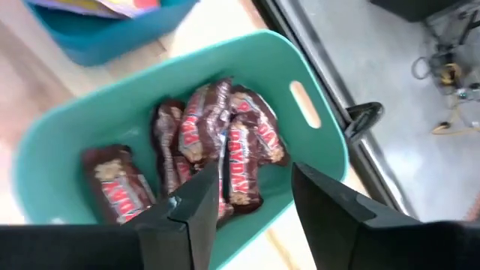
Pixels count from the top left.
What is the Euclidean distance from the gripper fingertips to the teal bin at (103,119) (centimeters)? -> Looks like 12 cm.
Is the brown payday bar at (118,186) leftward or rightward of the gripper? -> I'd say left.
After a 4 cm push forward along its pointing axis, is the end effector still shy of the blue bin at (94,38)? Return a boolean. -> true
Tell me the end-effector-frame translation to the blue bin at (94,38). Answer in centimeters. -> Move the gripper 10 cm to the left, 6 cm up and 7 cm forward.
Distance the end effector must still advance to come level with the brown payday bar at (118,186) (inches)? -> About 2 in, forward only.
